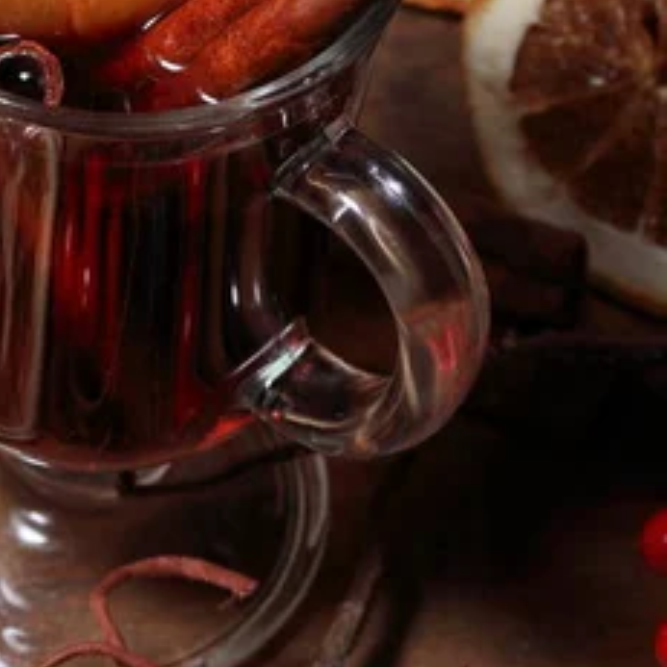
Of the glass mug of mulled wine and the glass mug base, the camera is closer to the glass mug of mulled wine.
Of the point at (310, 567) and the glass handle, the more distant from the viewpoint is the point at (310, 567).
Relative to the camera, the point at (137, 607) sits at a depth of 636 mm.
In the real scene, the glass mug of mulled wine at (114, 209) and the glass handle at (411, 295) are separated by 43 mm, point to point.
